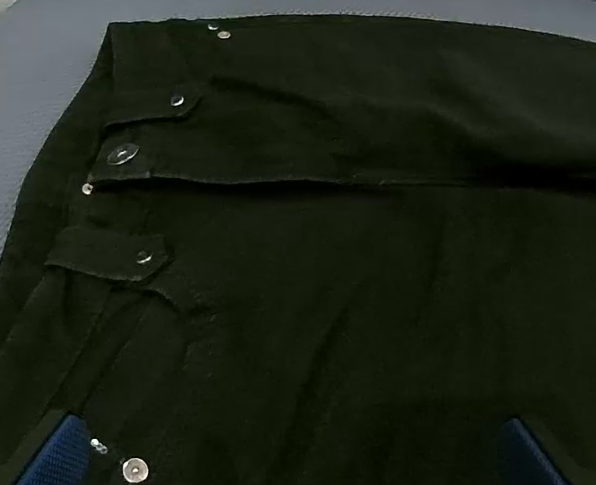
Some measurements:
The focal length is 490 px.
Say the depth of the pants at <369, 305>. Measure in cm. 20.6
How far back from the lens is point <359, 342> in cm? 19.6
Can you tell me whether point <416, 4> or point <133, 477> is closer to the camera? point <133, 477>
